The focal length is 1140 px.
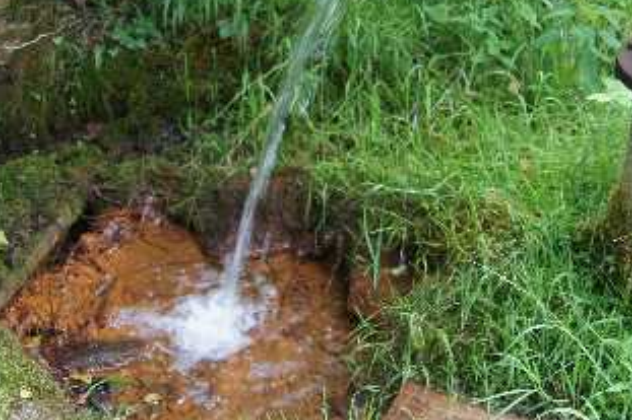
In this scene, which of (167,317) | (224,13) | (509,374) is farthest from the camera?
(224,13)

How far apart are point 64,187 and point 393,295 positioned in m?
1.01

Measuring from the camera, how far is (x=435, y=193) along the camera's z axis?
3.00 m

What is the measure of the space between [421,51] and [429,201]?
26.6 inches

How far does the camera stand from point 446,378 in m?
2.67

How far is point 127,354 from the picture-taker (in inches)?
115

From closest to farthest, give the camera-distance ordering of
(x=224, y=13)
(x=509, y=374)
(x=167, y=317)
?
(x=509, y=374) → (x=167, y=317) → (x=224, y=13)

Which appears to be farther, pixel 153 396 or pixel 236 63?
pixel 236 63

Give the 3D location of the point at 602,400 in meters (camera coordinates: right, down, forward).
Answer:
(0.60, 0.40, 2.46)

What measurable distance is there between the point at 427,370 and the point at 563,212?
518mm

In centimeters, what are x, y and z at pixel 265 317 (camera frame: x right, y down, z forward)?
(-14, 29, 308)

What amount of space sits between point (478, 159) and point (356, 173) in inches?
13.4

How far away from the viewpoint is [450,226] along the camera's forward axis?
294 cm

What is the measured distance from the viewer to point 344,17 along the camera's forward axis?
11.4 feet

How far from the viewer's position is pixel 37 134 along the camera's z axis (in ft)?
11.7

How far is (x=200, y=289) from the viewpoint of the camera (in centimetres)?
317

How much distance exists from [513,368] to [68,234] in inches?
53.6

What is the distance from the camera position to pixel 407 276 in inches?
119

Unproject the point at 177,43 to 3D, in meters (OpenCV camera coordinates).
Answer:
(-0.45, -0.54, 3.64)

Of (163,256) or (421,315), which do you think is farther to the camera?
(163,256)

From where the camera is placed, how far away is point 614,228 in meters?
2.64

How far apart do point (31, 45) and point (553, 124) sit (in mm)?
1647
